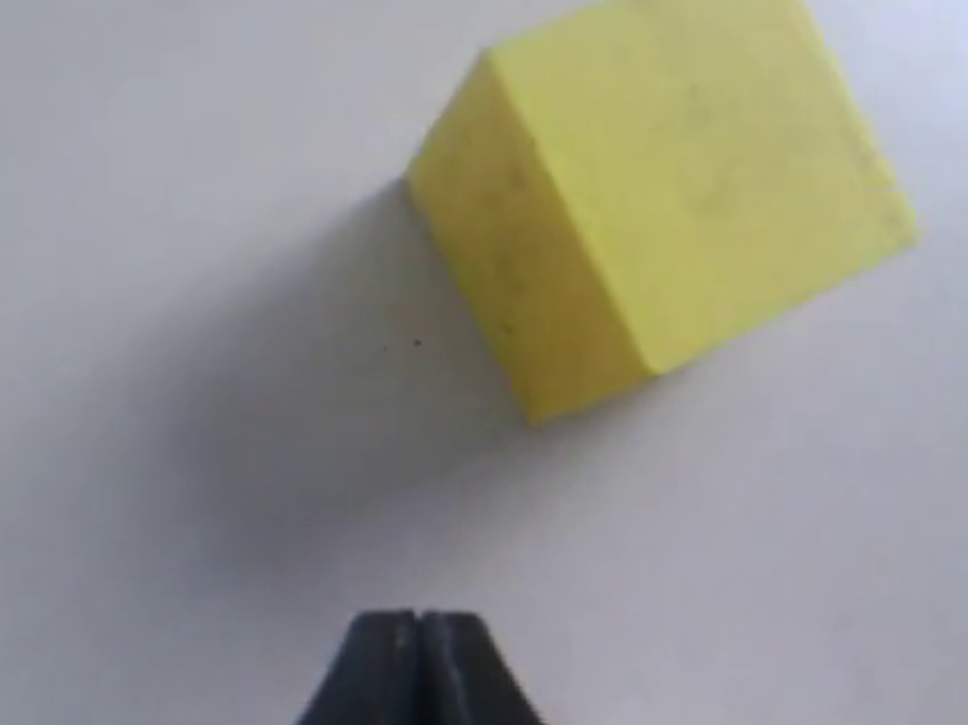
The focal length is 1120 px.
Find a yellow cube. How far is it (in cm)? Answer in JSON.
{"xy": [646, 172], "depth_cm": 17.4}
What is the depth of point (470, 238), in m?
0.209
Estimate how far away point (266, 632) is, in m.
0.211
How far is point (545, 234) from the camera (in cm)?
18.1
